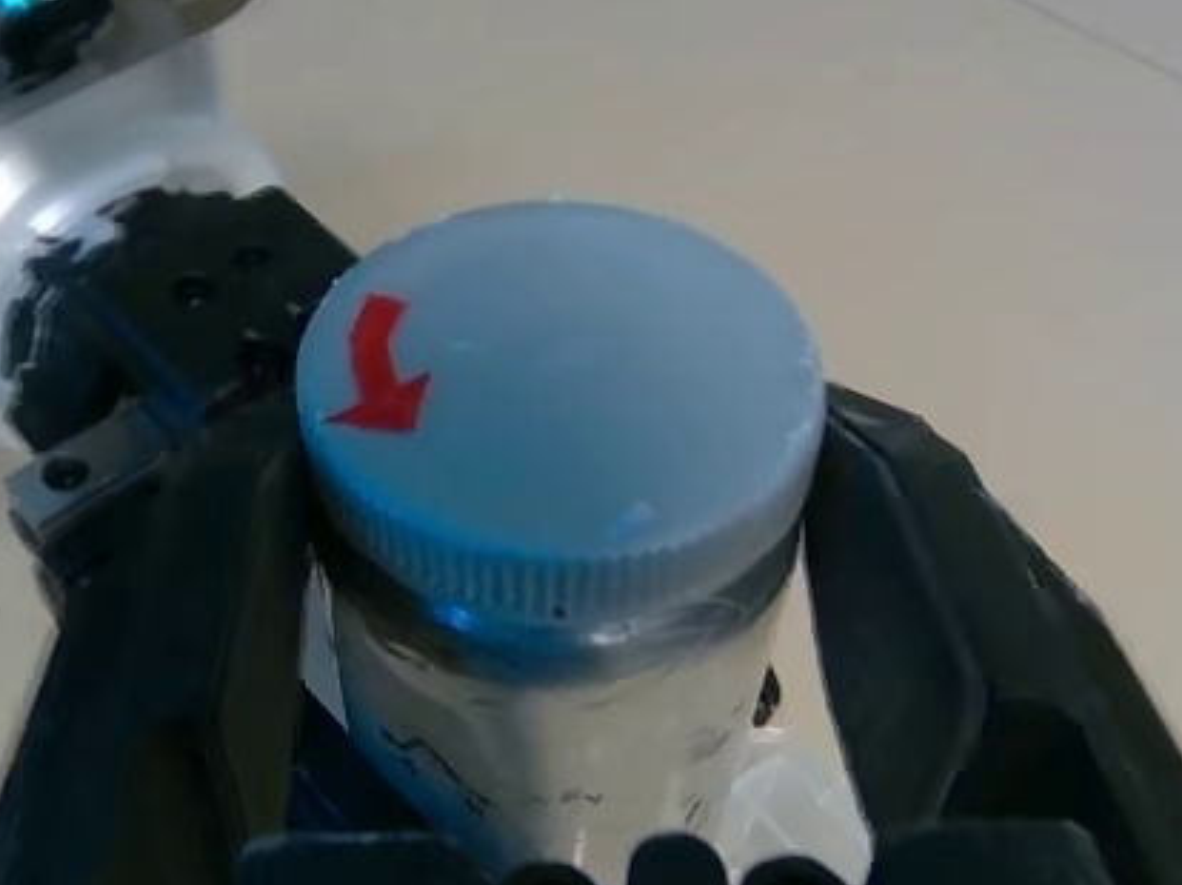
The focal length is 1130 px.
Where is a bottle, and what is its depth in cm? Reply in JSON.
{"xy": [558, 401], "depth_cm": 11.7}
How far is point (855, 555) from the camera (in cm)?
10.7
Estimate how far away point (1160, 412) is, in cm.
33.6
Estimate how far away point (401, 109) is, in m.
0.476
